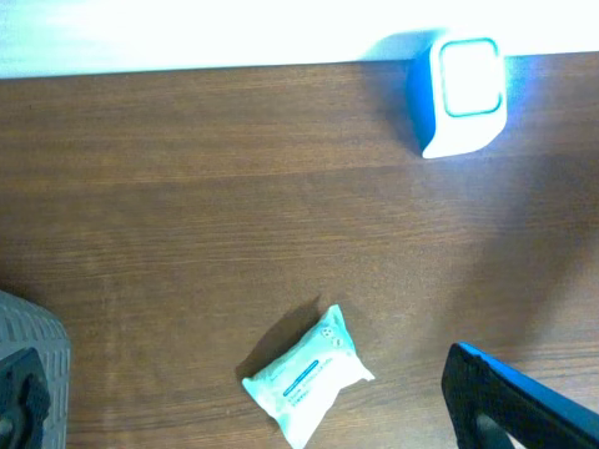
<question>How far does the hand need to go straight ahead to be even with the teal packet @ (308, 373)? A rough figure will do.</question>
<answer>24 cm</answer>
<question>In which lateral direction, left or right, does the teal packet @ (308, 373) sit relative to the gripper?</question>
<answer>Right</answer>
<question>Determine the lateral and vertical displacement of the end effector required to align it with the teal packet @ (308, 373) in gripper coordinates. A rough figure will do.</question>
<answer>6 cm right / 25 cm down</answer>
